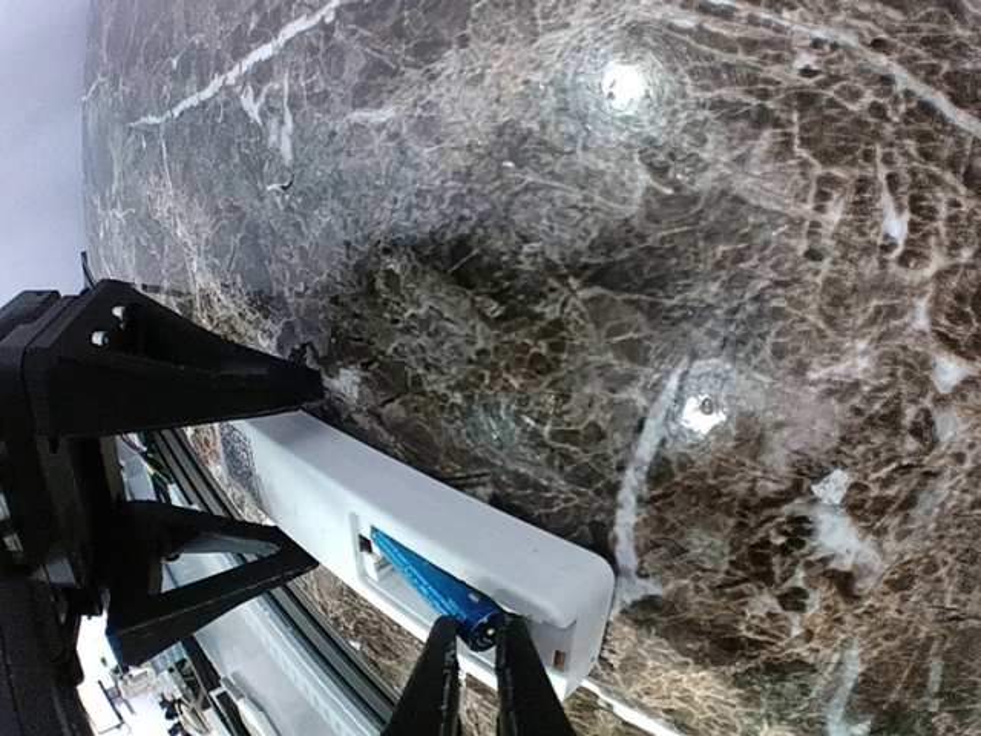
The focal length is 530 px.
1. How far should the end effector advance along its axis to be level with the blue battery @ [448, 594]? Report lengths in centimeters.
0.8 cm.
